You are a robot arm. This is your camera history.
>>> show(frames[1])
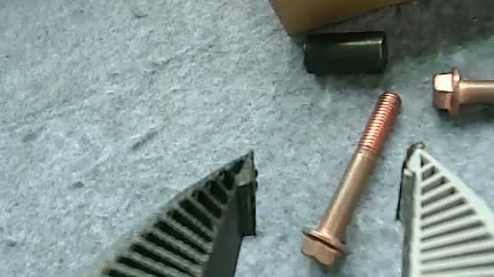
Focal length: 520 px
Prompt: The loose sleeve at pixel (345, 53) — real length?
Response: 3.6 centimeters.

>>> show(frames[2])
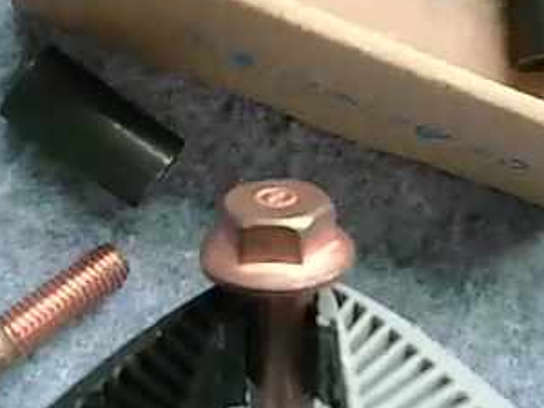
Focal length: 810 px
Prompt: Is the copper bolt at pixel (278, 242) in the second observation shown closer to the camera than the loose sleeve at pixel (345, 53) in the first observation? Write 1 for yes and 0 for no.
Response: 1

